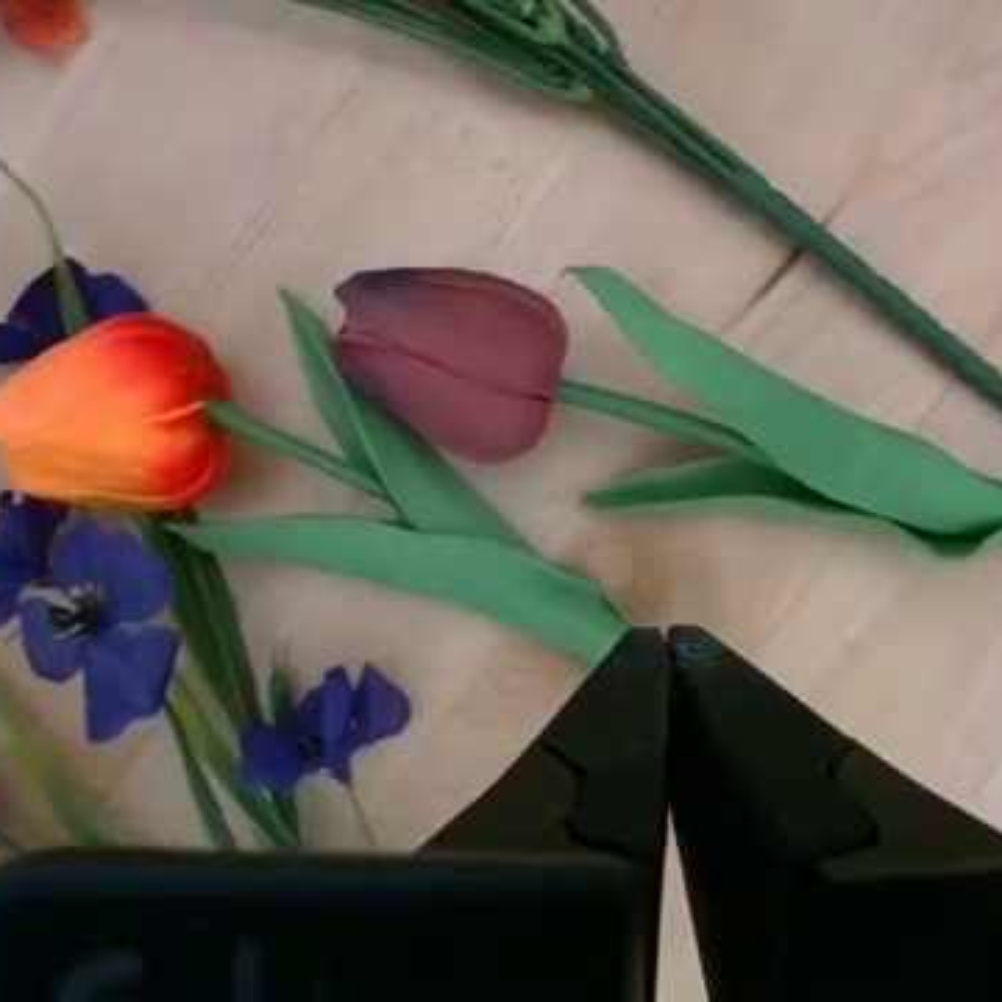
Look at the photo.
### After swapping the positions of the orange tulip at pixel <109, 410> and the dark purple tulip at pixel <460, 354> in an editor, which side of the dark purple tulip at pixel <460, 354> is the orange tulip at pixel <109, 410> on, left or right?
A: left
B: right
B

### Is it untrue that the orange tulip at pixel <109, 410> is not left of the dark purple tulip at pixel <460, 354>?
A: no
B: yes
B

